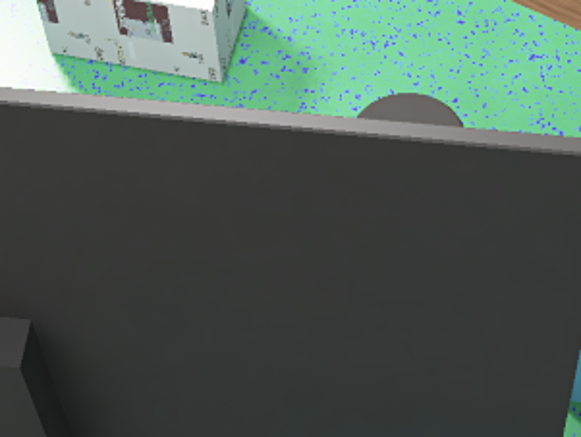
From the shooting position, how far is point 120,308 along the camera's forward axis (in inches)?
32.01

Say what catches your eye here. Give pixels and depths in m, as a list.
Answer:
- monitor (20,308): 0.827 m

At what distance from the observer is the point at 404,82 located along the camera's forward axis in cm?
123.6

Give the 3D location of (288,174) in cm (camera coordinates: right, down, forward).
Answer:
(-0.1, -1.7, 69.9)

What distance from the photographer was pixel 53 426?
0.894 m

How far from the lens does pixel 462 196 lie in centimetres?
69.4

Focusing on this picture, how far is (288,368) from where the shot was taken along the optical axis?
0.840 meters

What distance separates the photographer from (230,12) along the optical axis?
4.035 feet

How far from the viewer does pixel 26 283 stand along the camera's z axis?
2.642 ft

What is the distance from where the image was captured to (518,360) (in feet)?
2.630
